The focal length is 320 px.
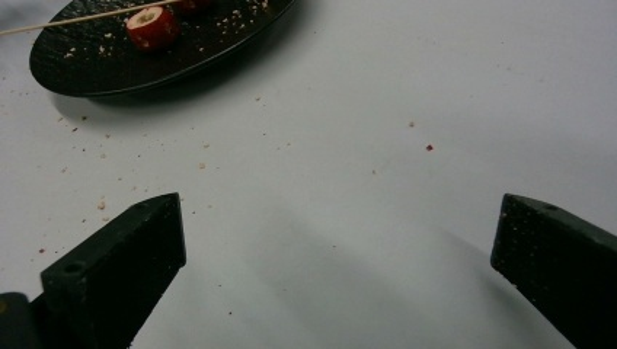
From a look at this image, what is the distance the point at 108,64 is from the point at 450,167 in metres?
0.223

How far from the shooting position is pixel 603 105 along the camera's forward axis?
0.131m

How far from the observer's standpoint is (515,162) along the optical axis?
124 millimetres

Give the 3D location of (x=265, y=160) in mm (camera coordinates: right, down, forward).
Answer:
(-20, -6, 152)

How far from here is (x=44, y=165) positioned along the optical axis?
184 mm

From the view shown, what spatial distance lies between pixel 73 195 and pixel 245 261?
109mm

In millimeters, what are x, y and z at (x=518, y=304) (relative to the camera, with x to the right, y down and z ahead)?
(65, 40, 97)

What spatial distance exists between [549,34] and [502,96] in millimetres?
53

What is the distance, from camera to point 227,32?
0.676 ft

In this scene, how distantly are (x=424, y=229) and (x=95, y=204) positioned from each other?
155 millimetres

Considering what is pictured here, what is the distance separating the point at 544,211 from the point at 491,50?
0.124m

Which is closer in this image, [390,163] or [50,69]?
[390,163]

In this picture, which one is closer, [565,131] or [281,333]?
[281,333]

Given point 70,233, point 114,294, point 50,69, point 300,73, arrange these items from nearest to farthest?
point 114,294 → point 70,233 → point 300,73 → point 50,69

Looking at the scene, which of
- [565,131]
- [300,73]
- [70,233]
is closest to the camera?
[565,131]

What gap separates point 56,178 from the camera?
0.575ft

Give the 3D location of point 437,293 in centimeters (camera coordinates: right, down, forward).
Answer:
(4.2, 3.9, 10.3)

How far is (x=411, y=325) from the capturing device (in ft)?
0.326

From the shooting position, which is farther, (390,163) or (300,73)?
(300,73)

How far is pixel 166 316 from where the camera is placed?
117 mm

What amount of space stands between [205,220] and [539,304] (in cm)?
11.9

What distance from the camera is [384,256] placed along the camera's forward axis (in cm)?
11.4

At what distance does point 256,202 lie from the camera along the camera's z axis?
0.454ft
